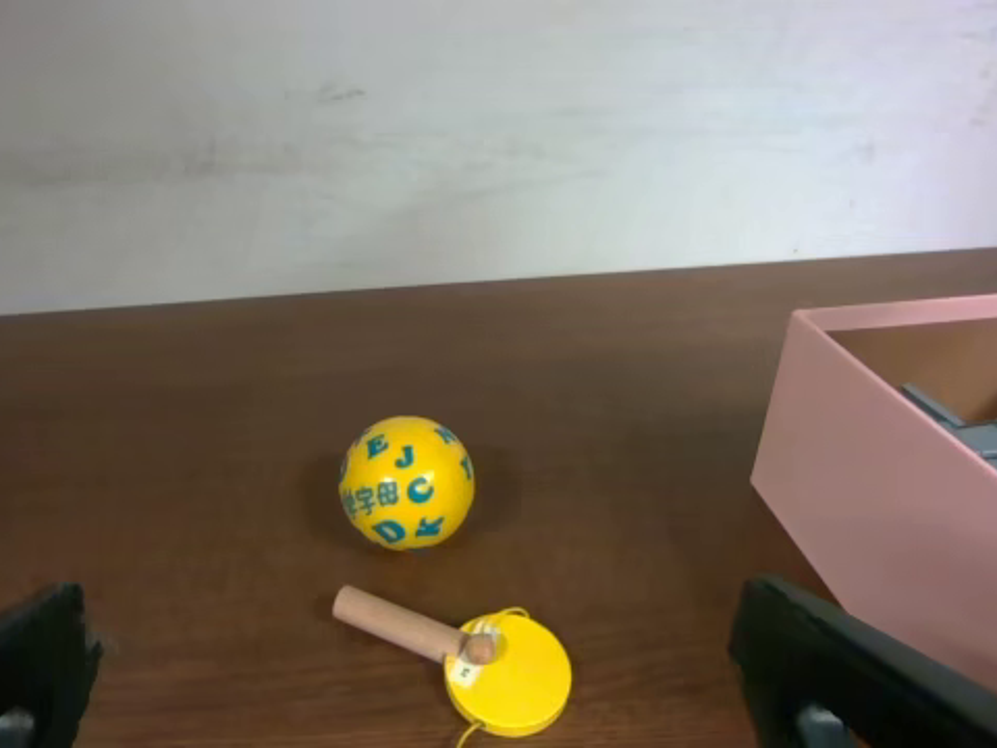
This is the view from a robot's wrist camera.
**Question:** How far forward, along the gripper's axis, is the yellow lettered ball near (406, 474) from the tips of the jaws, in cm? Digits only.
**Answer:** 18.1

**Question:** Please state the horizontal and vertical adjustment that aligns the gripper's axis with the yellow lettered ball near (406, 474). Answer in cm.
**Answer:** left 0.5, down 10.1

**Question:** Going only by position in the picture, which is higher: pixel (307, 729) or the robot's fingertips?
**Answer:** the robot's fingertips

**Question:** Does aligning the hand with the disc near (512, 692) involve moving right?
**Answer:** yes

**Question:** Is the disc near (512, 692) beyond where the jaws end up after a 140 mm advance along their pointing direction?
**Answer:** no

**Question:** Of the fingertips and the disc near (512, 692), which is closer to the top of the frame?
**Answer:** the fingertips

